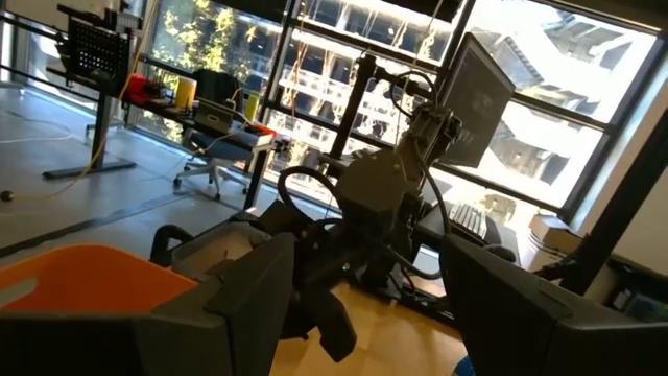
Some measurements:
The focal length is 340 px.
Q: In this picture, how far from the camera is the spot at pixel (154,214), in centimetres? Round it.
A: 244 centimetres
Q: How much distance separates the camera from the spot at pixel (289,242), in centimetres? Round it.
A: 10 centimetres
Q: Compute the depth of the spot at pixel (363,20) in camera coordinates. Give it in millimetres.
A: 3360 millimetres
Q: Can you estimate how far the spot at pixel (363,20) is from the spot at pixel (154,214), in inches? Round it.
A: 103 inches
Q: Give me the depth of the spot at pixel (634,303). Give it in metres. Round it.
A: 2.96 metres
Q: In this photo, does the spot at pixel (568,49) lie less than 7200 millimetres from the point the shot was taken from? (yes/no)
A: yes
